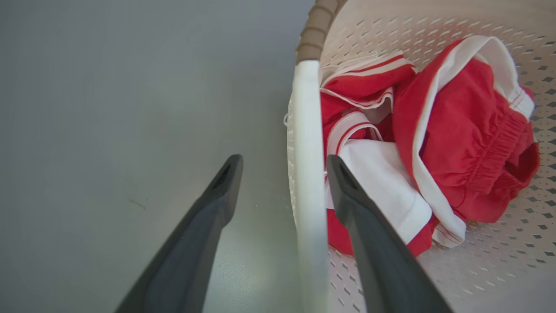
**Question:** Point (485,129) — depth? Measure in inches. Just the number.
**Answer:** 5.3

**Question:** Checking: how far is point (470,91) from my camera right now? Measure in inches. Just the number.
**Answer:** 5.4

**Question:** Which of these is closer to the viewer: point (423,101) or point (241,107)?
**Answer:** point (423,101)

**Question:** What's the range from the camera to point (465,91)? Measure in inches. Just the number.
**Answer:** 5.4

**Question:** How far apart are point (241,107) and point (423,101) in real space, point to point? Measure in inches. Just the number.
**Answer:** 6.4

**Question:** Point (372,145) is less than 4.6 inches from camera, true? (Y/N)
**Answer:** N

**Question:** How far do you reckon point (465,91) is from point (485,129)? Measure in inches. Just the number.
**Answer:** 1.1

